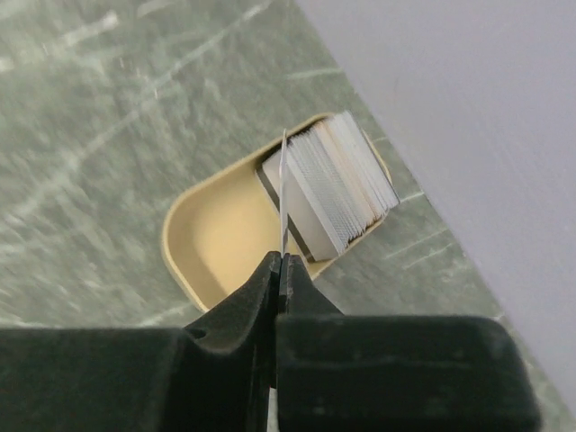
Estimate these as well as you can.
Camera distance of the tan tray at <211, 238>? The tan tray at <211, 238> sits about 30.1 centimeters away.
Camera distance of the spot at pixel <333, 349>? The spot at pixel <333, 349> sits about 3.2 centimeters away.
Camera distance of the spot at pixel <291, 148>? The spot at pixel <291, 148> sits about 28.0 centimeters away.
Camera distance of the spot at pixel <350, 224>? The spot at pixel <350, 224> sits about 28.8 centimeters away.
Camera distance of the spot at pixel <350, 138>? The spot at pixel <350, 138> sits about 30.0 centimeters away.
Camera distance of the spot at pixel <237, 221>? The spot at pixel <237, 221> sits about 31.0 centimeters away.
